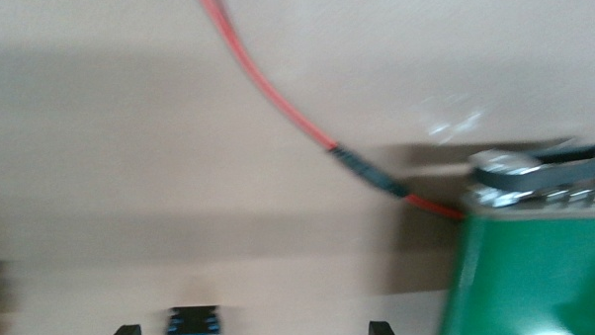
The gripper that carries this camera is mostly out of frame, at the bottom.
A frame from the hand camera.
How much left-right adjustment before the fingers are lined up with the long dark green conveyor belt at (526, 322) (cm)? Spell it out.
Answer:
Right: fifteen centimetres.
